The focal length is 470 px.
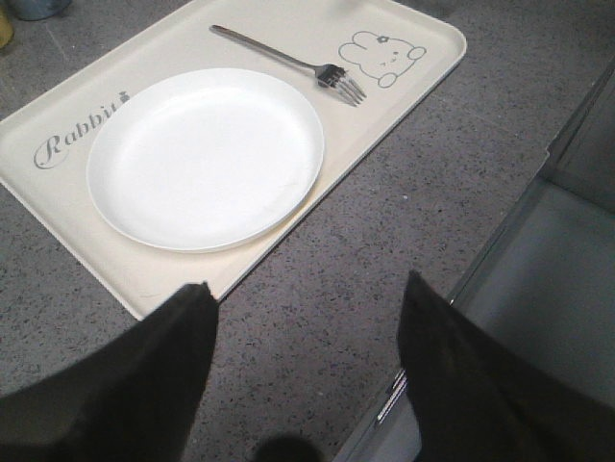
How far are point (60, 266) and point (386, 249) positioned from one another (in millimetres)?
235

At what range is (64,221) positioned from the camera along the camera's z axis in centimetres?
36.0

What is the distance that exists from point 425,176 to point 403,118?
62mm

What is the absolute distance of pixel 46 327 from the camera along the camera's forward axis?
0.317 metres

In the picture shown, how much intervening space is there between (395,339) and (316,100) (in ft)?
0.723

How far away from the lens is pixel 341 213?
1.154 ft

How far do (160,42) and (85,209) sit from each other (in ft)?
0.662

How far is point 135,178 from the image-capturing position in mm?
379

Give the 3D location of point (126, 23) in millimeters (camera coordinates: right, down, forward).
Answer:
(-193, -197, 504)

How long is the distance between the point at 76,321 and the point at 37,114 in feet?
0.693

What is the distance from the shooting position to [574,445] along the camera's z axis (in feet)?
0.201

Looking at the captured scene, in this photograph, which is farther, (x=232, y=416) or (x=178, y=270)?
(x=178, y=270)

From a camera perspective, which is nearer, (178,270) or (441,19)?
(178,270)

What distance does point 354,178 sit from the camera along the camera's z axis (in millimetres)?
369

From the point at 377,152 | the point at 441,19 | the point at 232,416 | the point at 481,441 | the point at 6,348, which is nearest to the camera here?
the point at 481,441

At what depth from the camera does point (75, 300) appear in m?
0.327

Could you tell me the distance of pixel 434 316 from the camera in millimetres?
101

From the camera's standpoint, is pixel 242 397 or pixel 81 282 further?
pixel 81 282

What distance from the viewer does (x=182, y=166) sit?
1.255ft

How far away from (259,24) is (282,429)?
381mm

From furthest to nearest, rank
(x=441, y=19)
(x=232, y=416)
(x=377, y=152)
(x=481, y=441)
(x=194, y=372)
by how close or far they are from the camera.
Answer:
(x=441, y=19)
(x=377, y=152)
(x=232, y=416)
(x=194, y=372)
(x=481, y=441)

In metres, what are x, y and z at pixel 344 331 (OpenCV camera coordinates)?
(0.023, 0.078, 0.302)

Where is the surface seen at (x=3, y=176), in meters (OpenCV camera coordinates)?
(-0.247, -0.027, 0.386)
